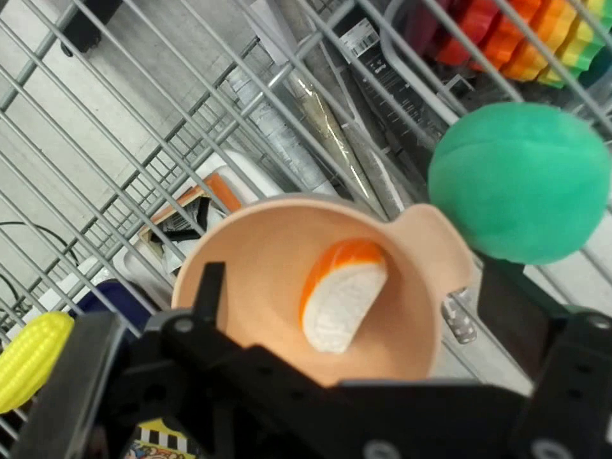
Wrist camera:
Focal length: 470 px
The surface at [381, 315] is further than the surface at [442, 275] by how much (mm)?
Looks like 48 mm.
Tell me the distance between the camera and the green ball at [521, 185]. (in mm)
The green ball at [521, 185] sits about 177 mm away.
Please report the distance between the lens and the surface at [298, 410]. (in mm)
Around 82 mm.
